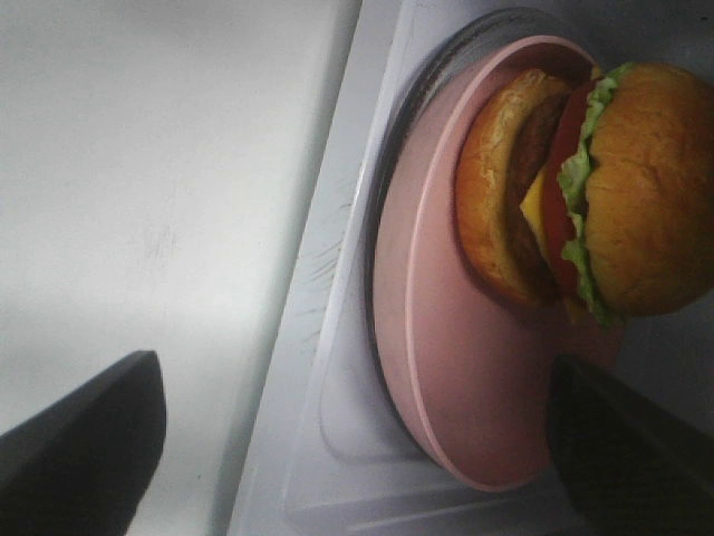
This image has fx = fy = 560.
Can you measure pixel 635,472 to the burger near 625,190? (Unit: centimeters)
13 cm
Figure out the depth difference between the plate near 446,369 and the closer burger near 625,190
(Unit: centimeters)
7 cm
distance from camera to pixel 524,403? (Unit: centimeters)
30 cm
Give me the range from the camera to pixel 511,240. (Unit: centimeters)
23 cm
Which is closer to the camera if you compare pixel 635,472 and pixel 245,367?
pixel 635,472
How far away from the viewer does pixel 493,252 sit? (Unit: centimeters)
24 cm
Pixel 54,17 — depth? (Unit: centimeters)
19 cm
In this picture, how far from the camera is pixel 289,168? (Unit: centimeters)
26 cm
